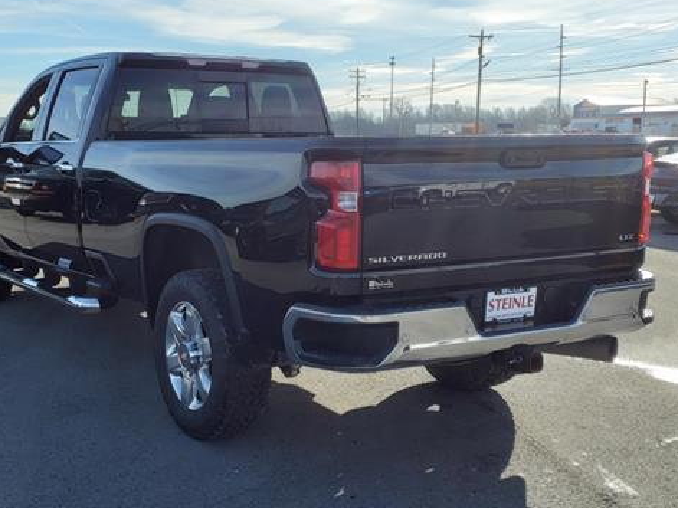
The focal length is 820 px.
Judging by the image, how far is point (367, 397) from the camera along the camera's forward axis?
5025mm

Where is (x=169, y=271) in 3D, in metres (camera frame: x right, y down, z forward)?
(-1.00, 0.10, 4.76)

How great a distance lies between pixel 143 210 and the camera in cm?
460

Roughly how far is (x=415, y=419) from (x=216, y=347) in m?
1.31

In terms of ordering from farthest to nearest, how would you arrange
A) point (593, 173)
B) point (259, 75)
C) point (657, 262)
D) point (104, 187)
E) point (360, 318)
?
1. point (657, 262)
2. point (259, 75)
3. point (104, 187)
4. point (593, 173)
5. point (360, 318)

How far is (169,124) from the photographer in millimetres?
5702

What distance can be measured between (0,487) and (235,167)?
1.87 m

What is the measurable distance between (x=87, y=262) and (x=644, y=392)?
3716 millimetres

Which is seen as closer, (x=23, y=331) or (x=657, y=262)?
(x=23, y=331)

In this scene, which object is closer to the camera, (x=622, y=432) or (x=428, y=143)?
(x=428, y=143)

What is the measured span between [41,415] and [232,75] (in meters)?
2.79

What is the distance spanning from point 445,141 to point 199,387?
184cm

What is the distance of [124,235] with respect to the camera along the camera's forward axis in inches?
192

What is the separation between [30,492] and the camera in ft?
12.1

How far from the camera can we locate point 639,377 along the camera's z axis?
5.49 metres

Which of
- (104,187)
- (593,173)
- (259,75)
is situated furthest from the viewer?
(259,75)

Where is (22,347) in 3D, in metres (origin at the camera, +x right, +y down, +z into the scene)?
(-2.42, 0.72, 6.13)

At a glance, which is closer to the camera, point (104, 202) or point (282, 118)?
point (104, 202)

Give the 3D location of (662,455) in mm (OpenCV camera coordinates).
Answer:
(1625, 1014, 4182)

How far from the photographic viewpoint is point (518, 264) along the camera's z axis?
3.81 m

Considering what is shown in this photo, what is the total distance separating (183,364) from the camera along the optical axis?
14.4 ft

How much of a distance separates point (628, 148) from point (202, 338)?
2342mm

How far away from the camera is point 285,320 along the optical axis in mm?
3535
